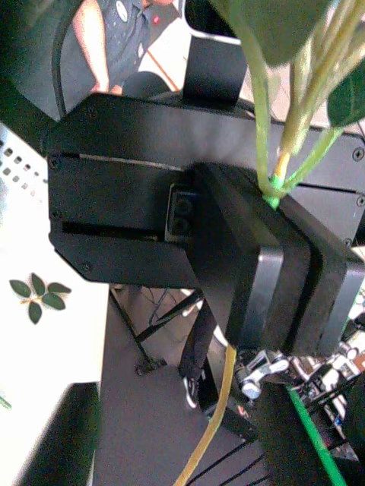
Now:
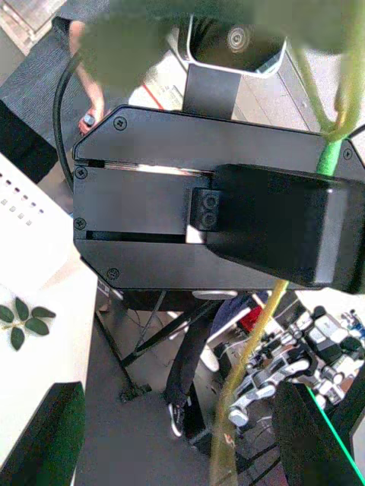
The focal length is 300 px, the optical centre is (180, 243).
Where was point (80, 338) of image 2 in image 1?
[96, 313]
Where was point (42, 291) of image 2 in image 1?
[57, 267]
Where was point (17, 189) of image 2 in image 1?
[27, 166]
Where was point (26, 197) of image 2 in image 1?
[37, 174]
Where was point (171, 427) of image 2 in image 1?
[186, 399]
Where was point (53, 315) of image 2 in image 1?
[68, 290]
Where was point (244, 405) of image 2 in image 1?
[257, 378]
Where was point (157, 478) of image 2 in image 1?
[173, 445]
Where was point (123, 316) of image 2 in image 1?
[137, 293]
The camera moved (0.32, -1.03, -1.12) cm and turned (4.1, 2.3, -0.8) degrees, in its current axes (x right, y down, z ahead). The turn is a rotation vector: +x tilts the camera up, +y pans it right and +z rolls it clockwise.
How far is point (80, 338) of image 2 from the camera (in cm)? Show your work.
In image 1: (96, 313)
Lens distortion: small
Without the rotation = (96, 313) rotated by (-4.1, -2.3, 0.8) degrees = (80, 336)
Parallax in y = 336 - 338 = -2 px, too small to triangulate
Depth by eye: about 66.6 cm
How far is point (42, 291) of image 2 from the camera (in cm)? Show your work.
In image 1: (57, 267)
Lens distortion: small
Without the rotation = (57, 267) rotated by (-4.1, -2.3, 0.8) degrees = (41, 288)
Parallax in y = 288 - 291 = -3 px, too small to triangulate
Depth by eye: about 66.6 cm
